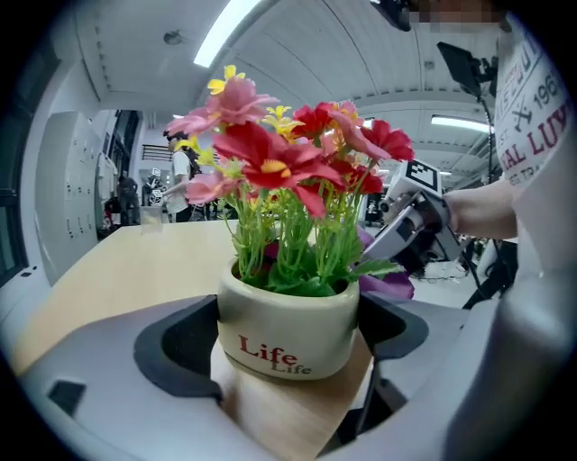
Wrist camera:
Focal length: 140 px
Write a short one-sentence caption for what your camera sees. A gripper holds a cream pot of red, pink and yellow flowers in a bright indoor room.
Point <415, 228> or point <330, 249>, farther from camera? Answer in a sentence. Point <415, 228> is further.
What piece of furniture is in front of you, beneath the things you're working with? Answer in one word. Table
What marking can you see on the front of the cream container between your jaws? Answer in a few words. The word "Life", printed twice
